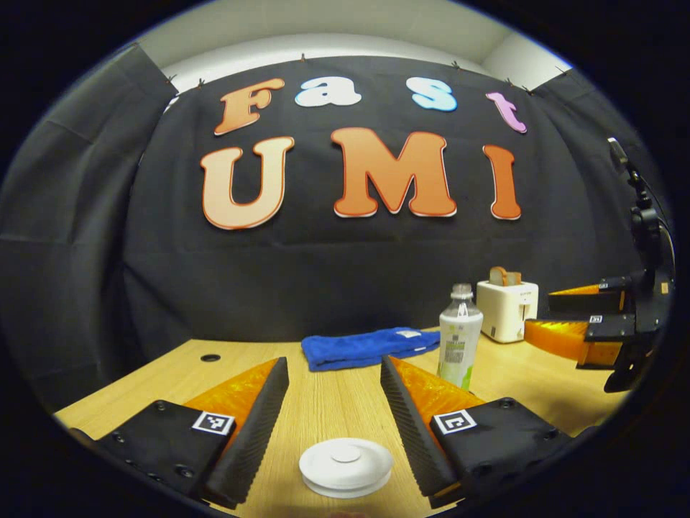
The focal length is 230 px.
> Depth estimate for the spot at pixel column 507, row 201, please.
The depth is 65.7 cm.
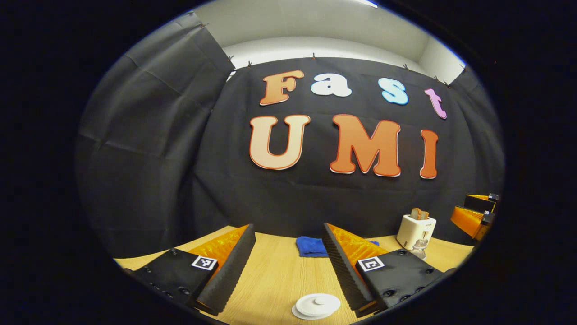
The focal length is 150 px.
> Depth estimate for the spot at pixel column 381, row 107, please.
The depth is 65.4 cm.
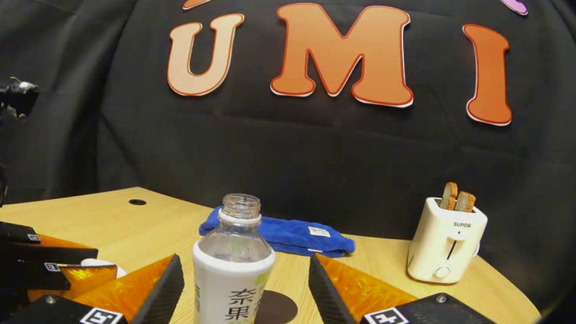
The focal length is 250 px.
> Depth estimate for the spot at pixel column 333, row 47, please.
The depth is 59.2 cm.
